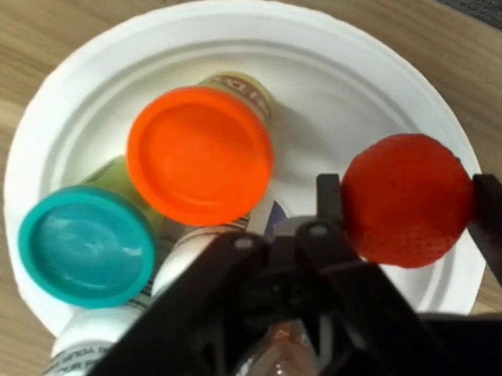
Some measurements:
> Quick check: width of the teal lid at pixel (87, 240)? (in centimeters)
4.9 cm
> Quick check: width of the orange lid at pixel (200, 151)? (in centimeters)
5.0 cm
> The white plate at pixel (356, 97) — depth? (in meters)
0.207 m
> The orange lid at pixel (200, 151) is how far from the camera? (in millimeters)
168 mm
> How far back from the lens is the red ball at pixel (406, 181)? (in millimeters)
149 mm
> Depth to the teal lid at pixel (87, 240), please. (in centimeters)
18.6 cm
